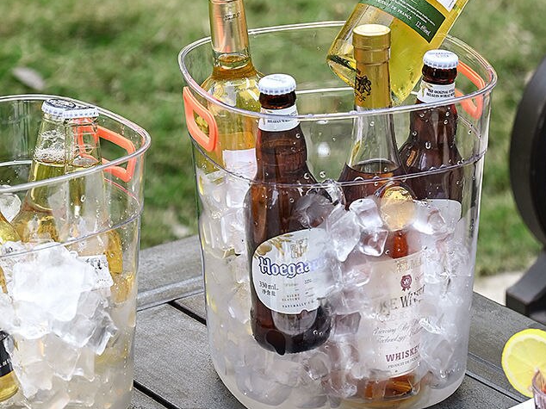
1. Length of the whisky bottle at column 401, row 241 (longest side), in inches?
Somewhere around 11.1 in.
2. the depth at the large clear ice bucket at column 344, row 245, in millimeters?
The camera is 1222 mm from the large clear ice bucket at column 344, row 245.
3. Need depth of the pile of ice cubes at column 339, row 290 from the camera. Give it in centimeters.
Roughly 123.0 cm.
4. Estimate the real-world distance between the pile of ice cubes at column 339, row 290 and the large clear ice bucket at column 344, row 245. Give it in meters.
I get 0.035 m.
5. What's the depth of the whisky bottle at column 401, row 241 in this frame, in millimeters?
About 1232 mm from the camera.
